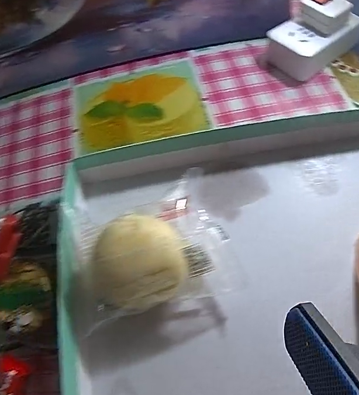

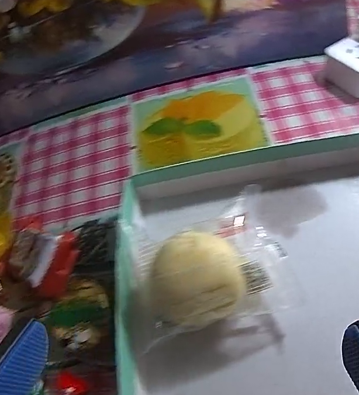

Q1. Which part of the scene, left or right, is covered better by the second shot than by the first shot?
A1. left

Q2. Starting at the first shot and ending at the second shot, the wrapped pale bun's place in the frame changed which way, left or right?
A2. right

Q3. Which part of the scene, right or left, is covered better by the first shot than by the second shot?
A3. right

